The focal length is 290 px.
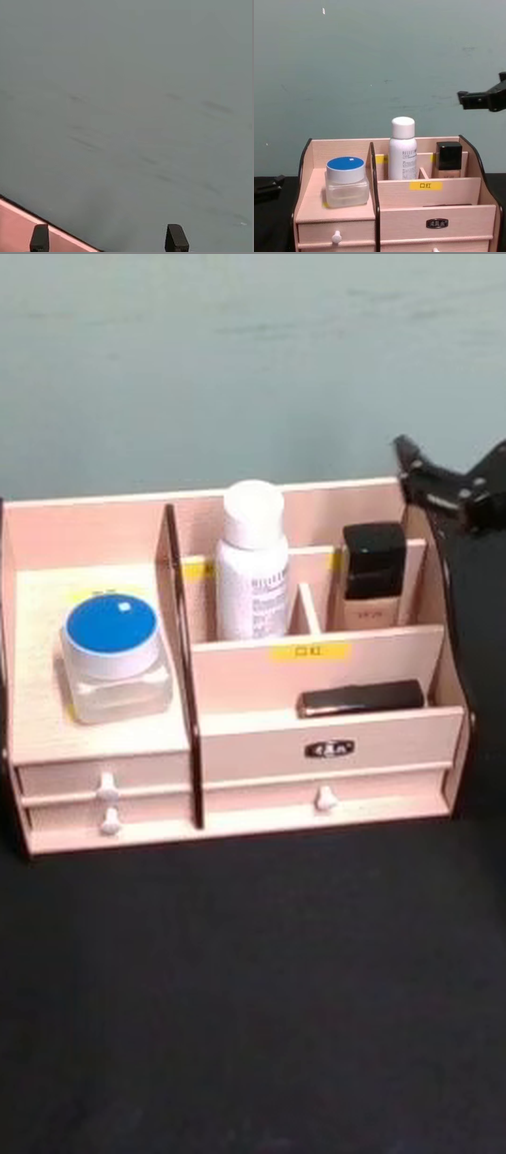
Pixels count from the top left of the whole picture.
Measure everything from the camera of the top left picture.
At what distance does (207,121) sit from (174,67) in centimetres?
7.8

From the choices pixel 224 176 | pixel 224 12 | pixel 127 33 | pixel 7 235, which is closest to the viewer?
pixel 7 235

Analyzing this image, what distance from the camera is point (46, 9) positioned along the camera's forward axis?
15.30 inches

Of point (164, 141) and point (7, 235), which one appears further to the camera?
point (164, 141)

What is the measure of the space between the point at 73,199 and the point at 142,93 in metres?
0.213

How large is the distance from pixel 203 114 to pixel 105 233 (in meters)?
0.251

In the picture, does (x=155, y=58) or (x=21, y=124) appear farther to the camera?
(x=21, y=124)

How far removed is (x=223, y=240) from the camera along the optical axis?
0.424 m

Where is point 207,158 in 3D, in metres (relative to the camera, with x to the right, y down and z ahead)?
(0.105, 0.043, 0.394)

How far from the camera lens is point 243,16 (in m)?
0.335

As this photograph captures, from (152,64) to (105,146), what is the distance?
134 mm

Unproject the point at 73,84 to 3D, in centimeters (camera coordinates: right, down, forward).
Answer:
(-7.4, -5.9, 41.1)

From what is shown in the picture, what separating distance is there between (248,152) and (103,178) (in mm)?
202

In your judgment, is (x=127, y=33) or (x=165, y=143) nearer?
(x=127, y=33)

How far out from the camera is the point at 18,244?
12.20 inches

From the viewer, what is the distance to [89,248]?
0.958 ft

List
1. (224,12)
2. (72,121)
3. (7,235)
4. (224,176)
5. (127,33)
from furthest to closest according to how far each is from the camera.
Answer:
(72,121) → (224,176) → (127,33) → (224,12) → (7,235)

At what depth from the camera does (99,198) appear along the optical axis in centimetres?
45.7

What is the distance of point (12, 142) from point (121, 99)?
0.204m

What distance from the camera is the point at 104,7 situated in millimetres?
370

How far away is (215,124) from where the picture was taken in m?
0.377

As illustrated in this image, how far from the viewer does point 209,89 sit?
0.366 m

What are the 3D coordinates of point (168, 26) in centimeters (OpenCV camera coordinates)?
(4.9, -11.7, 35.7)
